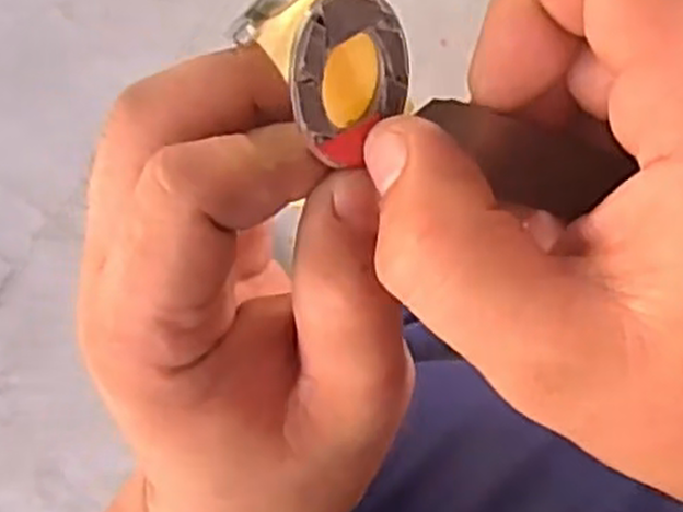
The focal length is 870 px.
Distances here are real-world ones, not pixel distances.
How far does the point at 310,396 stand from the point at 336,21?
88mm

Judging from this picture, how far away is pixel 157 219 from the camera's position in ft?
0.603

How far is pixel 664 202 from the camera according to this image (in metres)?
0.159

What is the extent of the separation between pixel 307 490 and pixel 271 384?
29 millimetres

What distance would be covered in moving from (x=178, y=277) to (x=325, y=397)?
0.047 m

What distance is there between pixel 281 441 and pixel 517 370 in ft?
0.209

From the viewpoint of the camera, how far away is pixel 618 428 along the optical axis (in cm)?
17.0

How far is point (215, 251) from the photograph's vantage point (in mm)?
191

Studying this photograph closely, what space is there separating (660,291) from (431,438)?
0.145 m

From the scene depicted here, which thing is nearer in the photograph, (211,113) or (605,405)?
(605,405)

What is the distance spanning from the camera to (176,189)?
0.181 m

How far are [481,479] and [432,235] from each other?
0.415 feet

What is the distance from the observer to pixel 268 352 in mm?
209

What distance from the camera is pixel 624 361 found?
165 mm

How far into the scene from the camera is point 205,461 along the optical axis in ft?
0.687

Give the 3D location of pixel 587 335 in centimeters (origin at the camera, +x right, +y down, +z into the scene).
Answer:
(4.5, 1.4, 16.6)

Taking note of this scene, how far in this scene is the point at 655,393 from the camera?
16.4 cm

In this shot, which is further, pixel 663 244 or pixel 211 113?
pixel 211 113

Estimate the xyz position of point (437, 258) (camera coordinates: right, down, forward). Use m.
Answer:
(0.018, 0.000, 0.171)

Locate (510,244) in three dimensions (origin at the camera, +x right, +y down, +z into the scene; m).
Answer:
(0.032, -0.002, 0.171)

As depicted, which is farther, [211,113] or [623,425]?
[211,113]
